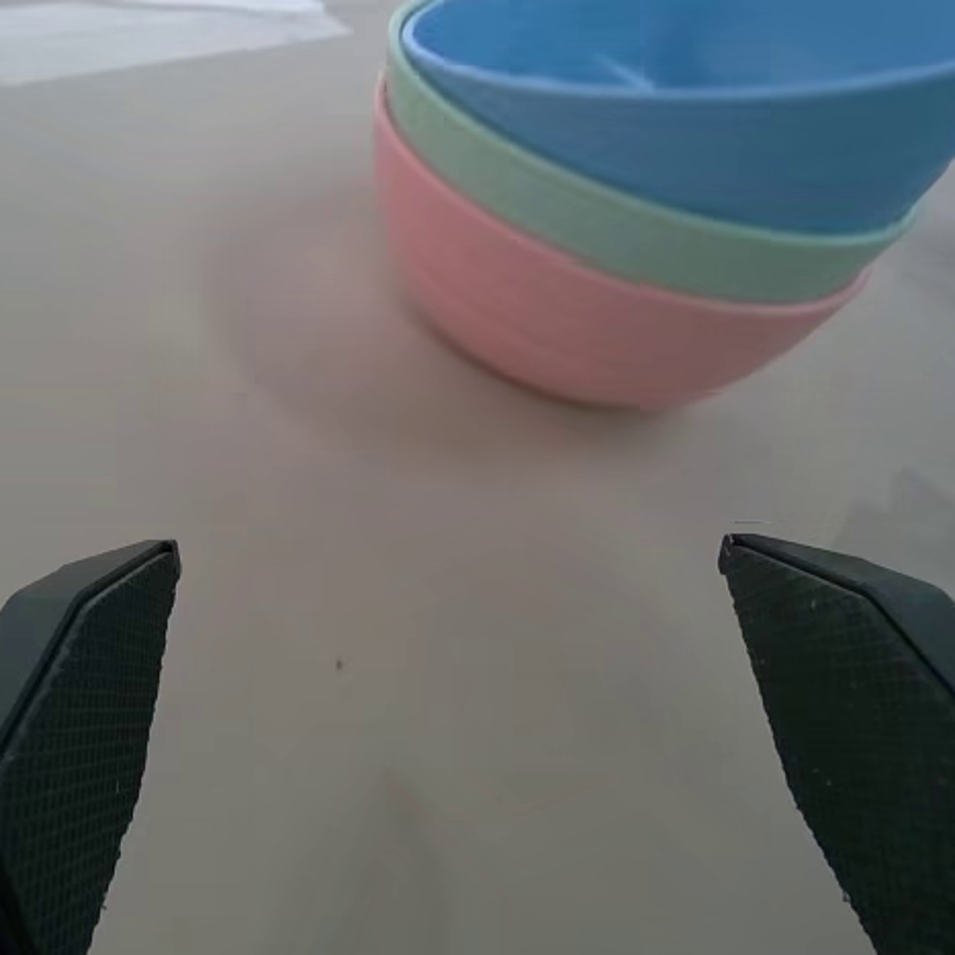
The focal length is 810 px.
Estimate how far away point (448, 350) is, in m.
0.235
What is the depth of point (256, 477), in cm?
18.9
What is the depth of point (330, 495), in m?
0.191
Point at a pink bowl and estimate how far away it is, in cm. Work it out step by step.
Pixel: (567, 328)
Edges: (385, 211), (775, 357)
Size in pixels = sqrt((775 - 385)^2 + (357 - 211)^2) = 416 px
Physical size: about 10.1 cm
Depth = focal length * physical size / size in pixels = 810 * 10.1 / 416 = 19.7 cm
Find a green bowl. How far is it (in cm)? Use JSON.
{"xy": [639, 240], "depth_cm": 16.2}
